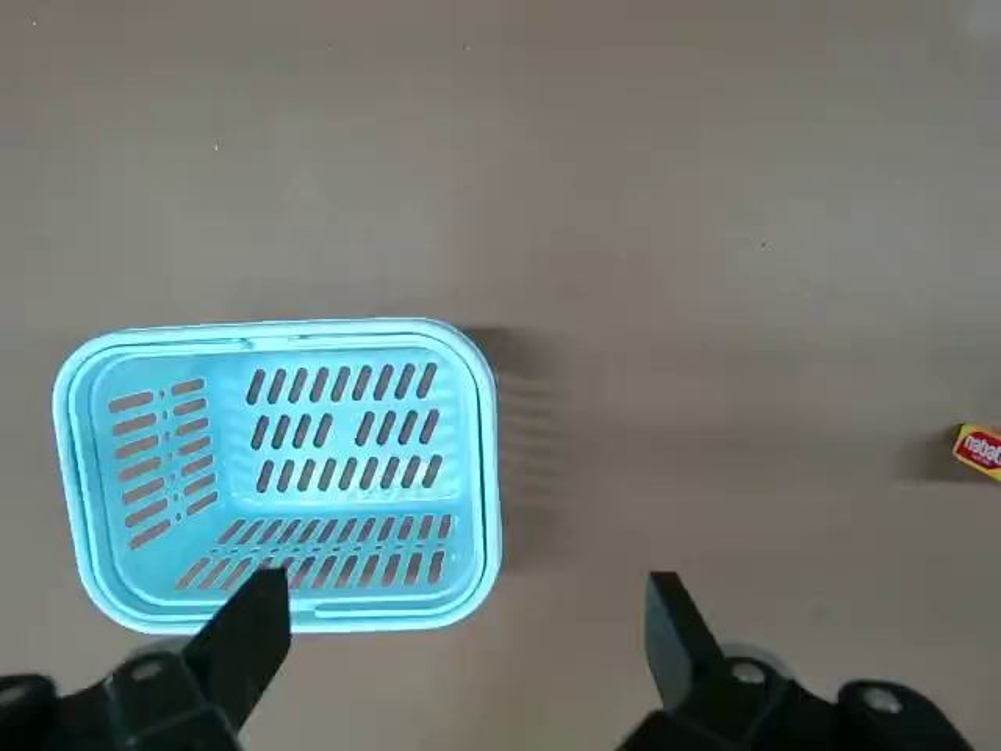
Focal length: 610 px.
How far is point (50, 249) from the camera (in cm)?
59.9
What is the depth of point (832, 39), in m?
0.555
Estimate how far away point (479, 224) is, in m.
0.588
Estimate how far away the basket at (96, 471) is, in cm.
45.4
